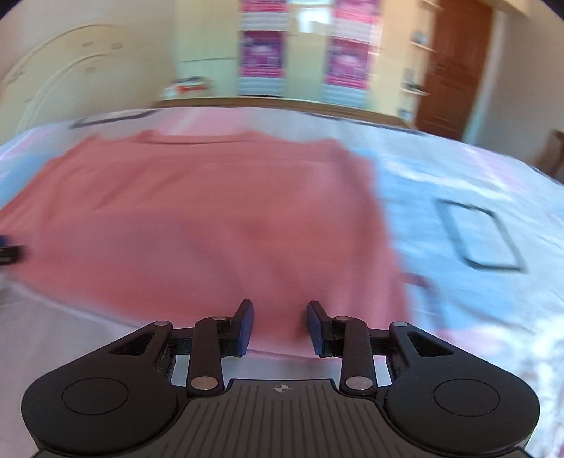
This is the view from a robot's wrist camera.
- How much distance separates the camera from the point at (439, 322)? I need it in metres. Roughly is fine. Number only.
= 0.17
- How much distance separates the camera from the point at (224, 187)? I need it in metres. Roughly is fine. Number only.
= 0.26
- How much distance separates the camera from the point at (361, 128)? I need it in metres. Roughly is fine. Number only.
= 0.42
- How much distance separates the camera from the point at (337, 60)? I need it in metres. Roughly is fine. Number only.
= 1.83
